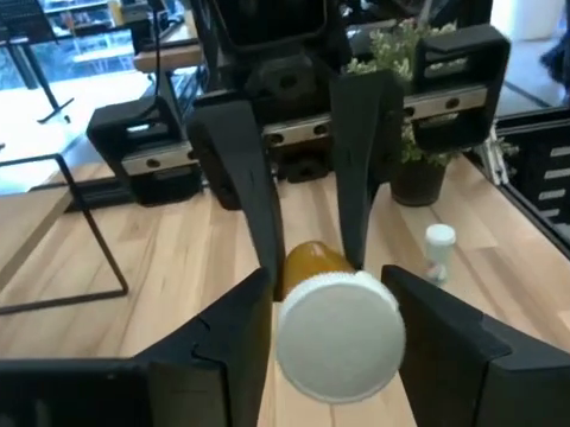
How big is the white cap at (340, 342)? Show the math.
Actual span ≈ 2.6 cm
Edge pixels: (340, 273), (340, 402)
Span in pixels = 402 − 273 = 129 px
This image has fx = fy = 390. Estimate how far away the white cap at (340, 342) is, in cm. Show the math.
Distance = focal length × actual span ÷ span in pixels = 390 × 2.6 ÷ 129 = 7.9 cm
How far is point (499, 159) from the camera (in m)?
0.54
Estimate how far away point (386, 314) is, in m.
0.07
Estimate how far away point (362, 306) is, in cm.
7.4
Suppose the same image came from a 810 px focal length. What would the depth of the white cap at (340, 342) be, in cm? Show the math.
Distance = focal length × actual span ÷ span in pixels = 810 × 2.6 ÷ 129 = 16.3 cm
